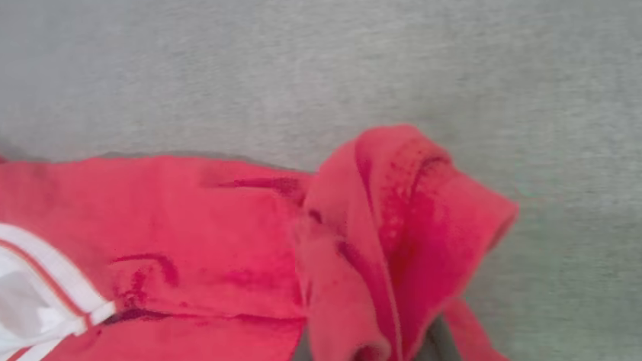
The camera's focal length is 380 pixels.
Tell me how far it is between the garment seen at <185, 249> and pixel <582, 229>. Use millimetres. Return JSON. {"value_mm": 188}
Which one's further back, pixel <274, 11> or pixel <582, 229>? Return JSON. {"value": "pixel <274, 11>"}
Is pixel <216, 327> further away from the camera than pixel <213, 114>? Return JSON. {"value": false}
